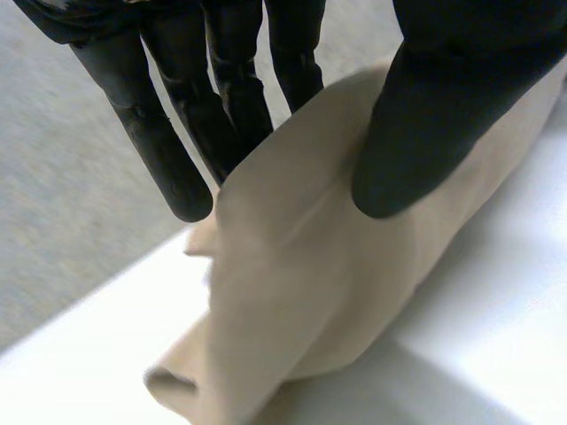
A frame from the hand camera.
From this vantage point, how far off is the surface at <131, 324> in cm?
Roughly 49.3cm.
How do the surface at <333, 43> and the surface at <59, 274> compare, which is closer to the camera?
The surface at <59, 274>.
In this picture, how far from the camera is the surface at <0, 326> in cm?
Roughly 58.8cm.
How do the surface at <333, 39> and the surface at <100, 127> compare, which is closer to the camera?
The surface at <100, 127>.
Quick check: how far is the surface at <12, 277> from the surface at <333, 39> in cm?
Roughly 80.0cm.
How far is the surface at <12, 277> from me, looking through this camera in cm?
Roughly 58.8cm.
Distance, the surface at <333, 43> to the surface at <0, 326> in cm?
Roughly 86.4cm.
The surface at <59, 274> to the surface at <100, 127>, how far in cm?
Roughly 27.2cm.
